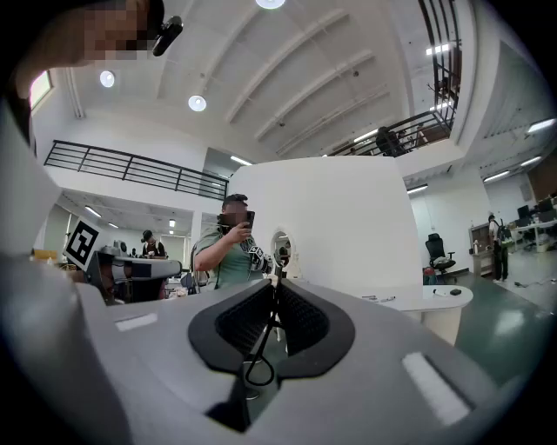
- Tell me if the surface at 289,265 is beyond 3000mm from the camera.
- no
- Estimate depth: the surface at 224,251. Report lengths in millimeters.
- 702mm
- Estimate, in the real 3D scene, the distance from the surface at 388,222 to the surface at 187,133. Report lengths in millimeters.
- 5898mm
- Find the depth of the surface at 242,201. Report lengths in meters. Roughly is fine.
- 1.02m
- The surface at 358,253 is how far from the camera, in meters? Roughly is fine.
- 1.24m
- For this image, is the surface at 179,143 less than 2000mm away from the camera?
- no
